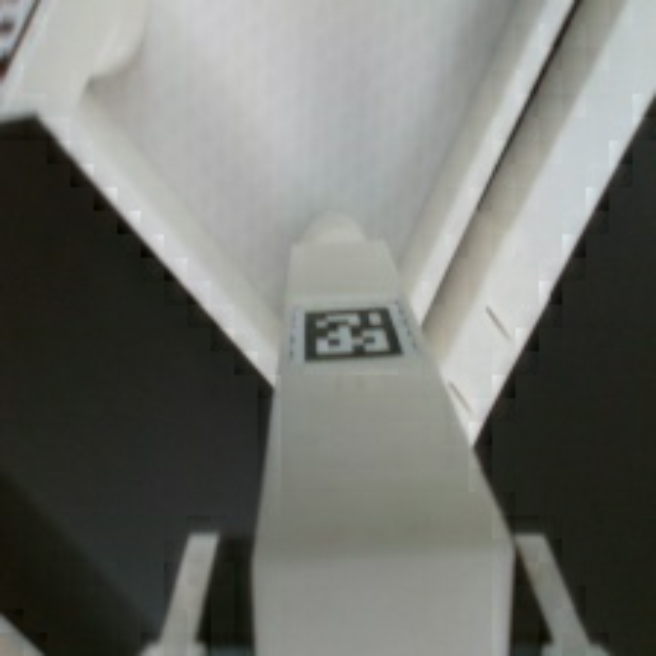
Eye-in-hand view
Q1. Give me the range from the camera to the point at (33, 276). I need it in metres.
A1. 0.179 m.

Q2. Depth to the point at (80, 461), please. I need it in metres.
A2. 0.193 m.

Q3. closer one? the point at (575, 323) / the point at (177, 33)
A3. The point at (177, 33).

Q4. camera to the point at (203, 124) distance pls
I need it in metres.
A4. 0.173 m.

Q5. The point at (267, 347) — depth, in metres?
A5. 0.178 m.

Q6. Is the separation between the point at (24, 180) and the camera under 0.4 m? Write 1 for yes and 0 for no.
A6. 1

